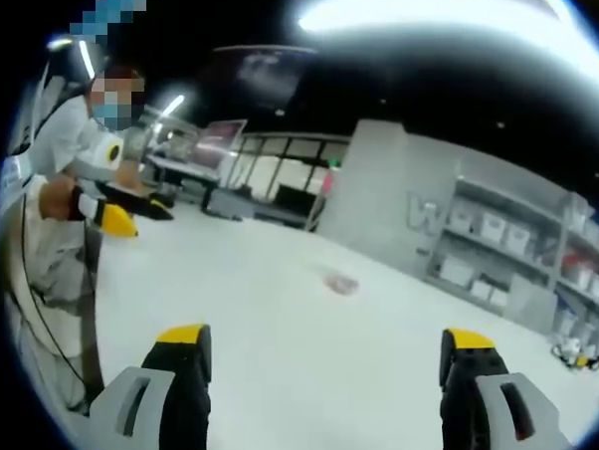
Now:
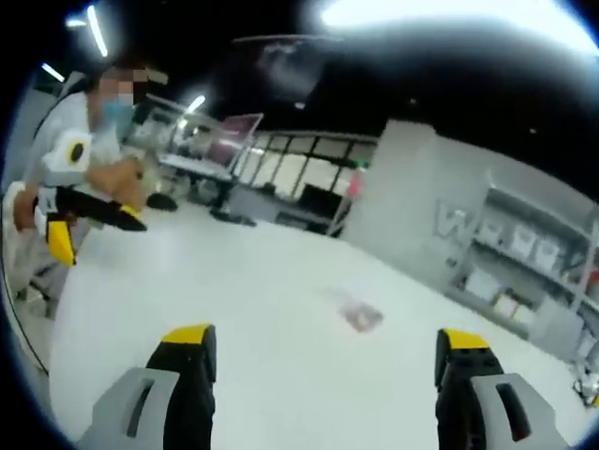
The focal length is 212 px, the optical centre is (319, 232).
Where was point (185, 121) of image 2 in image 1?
[160, 126]
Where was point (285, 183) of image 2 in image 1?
[259, 184]
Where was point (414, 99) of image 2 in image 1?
[384, 99]
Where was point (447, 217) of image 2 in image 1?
[418, 210]
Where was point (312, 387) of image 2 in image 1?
[309, 323]
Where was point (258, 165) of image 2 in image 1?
[232, 168]
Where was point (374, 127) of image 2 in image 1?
[348, 128]
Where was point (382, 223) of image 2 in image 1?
[356, 218]
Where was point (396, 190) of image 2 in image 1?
[368, 186]
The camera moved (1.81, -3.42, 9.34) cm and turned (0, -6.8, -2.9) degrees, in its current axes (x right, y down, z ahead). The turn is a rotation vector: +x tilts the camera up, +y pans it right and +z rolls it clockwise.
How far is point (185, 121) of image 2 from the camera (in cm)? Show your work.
In image 1: (160, 126)
Lens distortion: too large to triangulate
Depth by eye ≈ 444.2 cm
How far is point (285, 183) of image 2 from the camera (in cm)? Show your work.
In image 1: (259, 184)
Lens distortion: small
With the camera's turn undone = (259, 184) rotated by (0, 6.8, 2.9) degrees = (288, 183)
Parallax in x = 288 - 285 = 3 px, too small to triangulate
Depth by eye ≈ 504.7 cm
